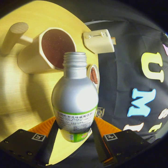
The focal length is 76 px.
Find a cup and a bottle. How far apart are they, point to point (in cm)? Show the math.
Cup: pixel (35, 58), depth ≈ 8.6 cm
Bottle: pixel (74, 98), depth ≈ 7.7 cm
Gap in the image plane ≈ 7.7 cm
Depth gap = 8.6 - 7.7 = 0.9 cm
Total distance = √(gap in the image plane² + depth gap²) = √(7.7² + 0.9²) = 7.8 cm
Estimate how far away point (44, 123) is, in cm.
10.7
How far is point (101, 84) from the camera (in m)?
0.698
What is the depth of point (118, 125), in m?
0.625
